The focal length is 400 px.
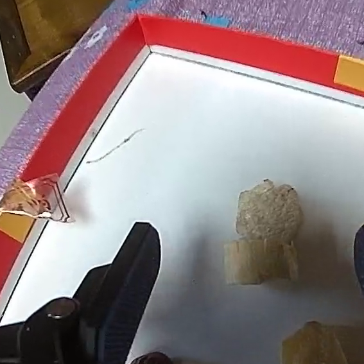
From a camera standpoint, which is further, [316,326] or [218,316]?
[218,316]

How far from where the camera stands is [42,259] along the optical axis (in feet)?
0.59

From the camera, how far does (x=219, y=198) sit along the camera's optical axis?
0.18 metres

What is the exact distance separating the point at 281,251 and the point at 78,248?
0.305ft

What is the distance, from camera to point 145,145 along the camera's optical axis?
19.7 centimetres

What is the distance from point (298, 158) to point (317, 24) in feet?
0.32

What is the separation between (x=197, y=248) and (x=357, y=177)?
79mm

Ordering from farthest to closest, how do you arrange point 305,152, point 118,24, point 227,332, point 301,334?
point 118,24 > point 305,152 > point 227,332 > point 301,334

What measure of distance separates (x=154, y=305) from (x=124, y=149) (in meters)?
0.08

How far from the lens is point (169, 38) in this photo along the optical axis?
0.21 metres

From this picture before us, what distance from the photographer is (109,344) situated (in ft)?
0.26

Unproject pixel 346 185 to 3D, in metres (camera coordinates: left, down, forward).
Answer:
(-0.074, 0.003, 0.168)

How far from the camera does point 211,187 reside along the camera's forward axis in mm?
181

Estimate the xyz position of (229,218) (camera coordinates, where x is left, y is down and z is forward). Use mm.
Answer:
(-21, 16, 173)

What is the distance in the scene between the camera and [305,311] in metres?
0.15

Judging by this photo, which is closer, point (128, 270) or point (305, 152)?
point (128, 270)

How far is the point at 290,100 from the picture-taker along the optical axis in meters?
0.19

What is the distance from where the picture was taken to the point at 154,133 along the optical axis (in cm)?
19.9

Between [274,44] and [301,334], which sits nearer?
[301,334]

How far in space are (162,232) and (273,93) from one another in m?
0.09

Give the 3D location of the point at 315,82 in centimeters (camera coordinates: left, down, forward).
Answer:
(-6.7, -5.0, 18.7)

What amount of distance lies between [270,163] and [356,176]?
0.04 metres

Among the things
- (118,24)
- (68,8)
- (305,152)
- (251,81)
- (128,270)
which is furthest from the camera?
(68,8)
